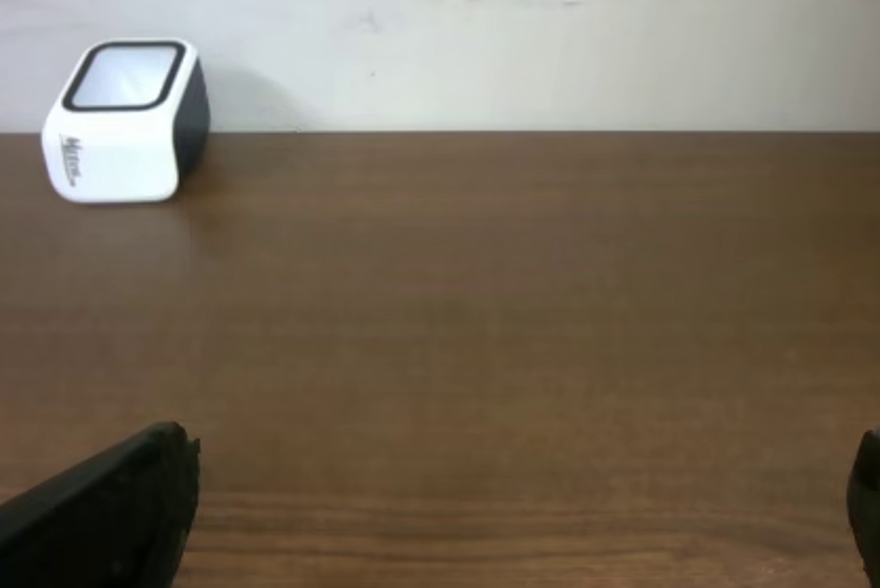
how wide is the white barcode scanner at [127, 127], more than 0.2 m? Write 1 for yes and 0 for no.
0
